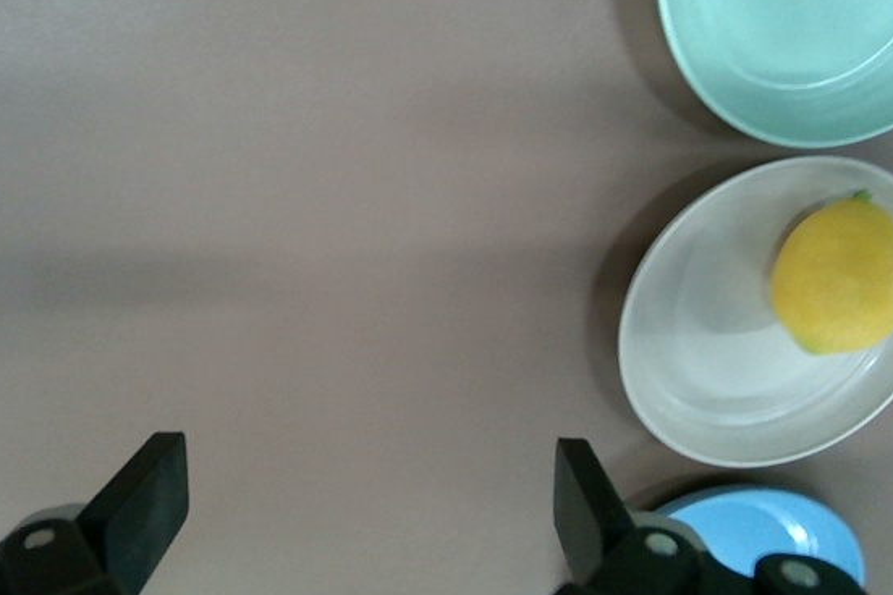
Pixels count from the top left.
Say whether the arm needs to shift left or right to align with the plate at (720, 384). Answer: right
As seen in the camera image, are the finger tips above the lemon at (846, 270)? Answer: no
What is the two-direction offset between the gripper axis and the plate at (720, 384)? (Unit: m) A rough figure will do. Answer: right 0.21 metres and down 0.06 metres
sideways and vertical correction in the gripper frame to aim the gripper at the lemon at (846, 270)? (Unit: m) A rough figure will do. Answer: right 0.23 metres and up 0.03 metres
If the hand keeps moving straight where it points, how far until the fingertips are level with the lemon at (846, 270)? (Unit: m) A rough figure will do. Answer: 0.16 metres
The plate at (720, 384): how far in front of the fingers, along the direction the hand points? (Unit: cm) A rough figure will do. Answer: 23 centimetres
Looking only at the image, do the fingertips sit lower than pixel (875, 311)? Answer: yes
